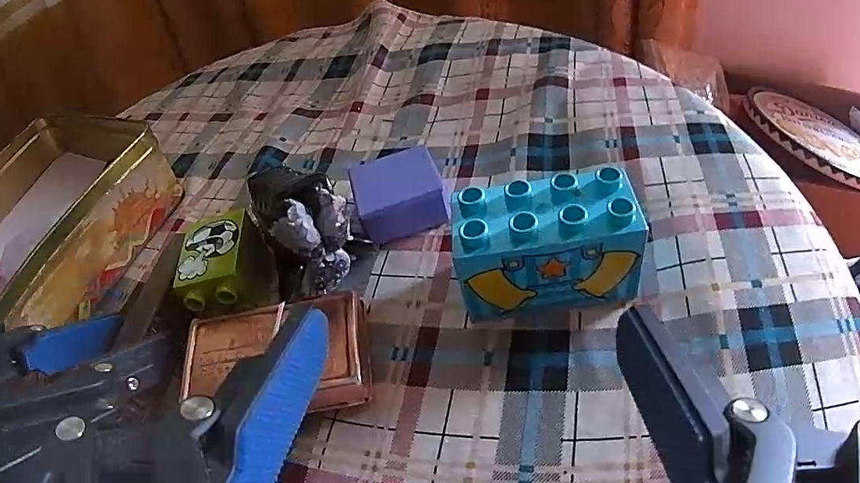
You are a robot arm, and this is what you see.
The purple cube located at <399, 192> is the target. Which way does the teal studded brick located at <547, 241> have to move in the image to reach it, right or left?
left
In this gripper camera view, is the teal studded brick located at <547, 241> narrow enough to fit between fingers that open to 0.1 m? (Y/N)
Y
